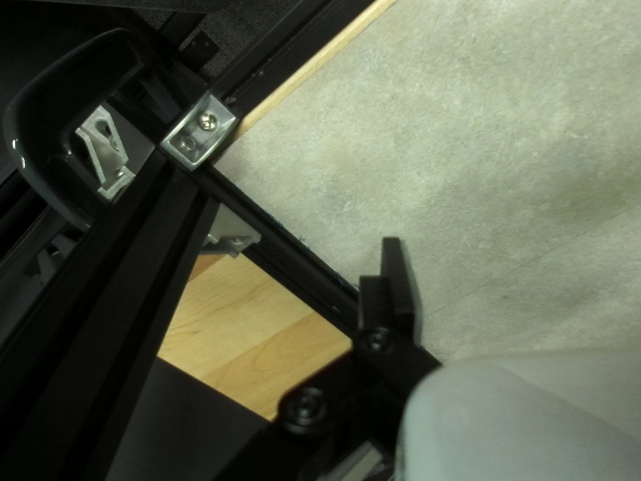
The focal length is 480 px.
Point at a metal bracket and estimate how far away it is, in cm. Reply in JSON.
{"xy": [203, 129], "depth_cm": 23.0}
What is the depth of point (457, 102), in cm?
22.7
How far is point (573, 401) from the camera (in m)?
0.07
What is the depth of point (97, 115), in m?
0.21
